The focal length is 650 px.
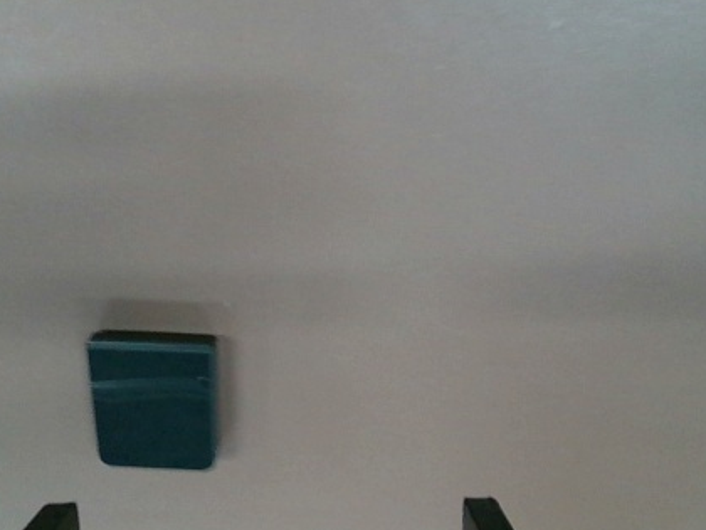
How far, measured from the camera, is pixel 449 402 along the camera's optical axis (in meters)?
0.389

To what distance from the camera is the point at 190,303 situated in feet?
1.199

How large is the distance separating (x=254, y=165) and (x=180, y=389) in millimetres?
133

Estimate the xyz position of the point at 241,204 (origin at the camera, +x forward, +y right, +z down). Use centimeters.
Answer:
(34.7, -6.0, -3.2)

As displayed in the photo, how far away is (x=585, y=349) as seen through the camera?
37.8cm

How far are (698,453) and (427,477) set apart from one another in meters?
0.163

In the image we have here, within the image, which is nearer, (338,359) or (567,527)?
(338,359)

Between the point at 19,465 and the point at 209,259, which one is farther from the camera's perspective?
the point at 19,465

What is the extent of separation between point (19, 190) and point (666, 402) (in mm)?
387

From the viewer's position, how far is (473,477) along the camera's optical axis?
405mm

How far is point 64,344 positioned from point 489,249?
9.85 inches

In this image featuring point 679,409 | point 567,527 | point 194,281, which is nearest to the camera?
point 194,281

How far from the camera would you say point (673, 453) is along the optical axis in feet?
1.317

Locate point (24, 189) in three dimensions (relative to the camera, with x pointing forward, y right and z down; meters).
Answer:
(0.342, -0.178, -0.041)

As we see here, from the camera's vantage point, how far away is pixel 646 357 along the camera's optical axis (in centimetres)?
38.0

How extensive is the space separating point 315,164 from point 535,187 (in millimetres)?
116

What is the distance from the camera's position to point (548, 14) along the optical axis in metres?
0.320

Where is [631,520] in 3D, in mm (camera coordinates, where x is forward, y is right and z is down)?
(417, 175, 162)

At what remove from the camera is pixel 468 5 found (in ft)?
1.044

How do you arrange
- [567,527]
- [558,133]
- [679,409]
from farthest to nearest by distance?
[567,527]
[679,409]
[558,133]

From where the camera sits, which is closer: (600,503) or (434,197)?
(434,197)

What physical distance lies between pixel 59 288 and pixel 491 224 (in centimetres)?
24.4

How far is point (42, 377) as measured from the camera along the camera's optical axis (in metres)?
0.379
